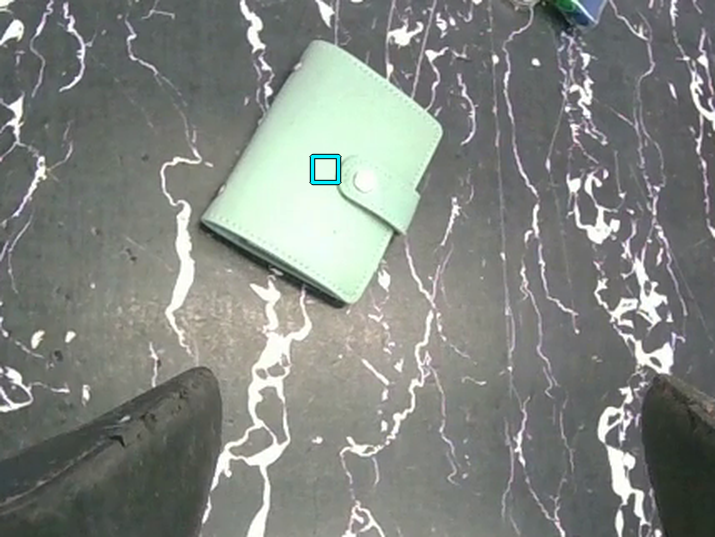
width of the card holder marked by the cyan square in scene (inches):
3.2
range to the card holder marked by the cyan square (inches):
12.9
